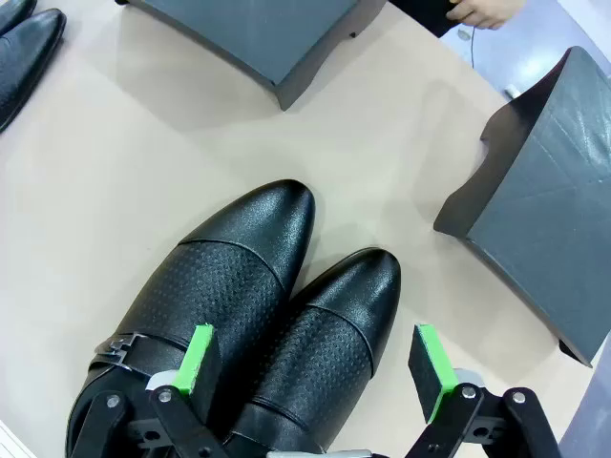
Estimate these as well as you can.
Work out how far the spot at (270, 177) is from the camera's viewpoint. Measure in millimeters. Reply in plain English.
From the viewpoint of this photo, the spot at (270, 177) is 275 millimeters away.
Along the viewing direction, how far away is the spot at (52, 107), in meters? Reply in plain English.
The camera sees the spot at (52, 107) at a depth of 0.250 meters.
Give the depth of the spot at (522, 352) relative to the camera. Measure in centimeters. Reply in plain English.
The spot at (522, 352) has a depth from the camera of 29.1 centimeters.
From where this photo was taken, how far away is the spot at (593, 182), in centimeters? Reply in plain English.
The spot at (593, 182) lies at roughly 22.8 centimeters from the camera.
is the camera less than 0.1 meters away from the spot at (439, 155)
no
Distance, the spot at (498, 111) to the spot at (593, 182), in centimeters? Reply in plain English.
The vector from the spot at (498, 111) to the spot at (593, 182) has a length of 13.4 centimeters.
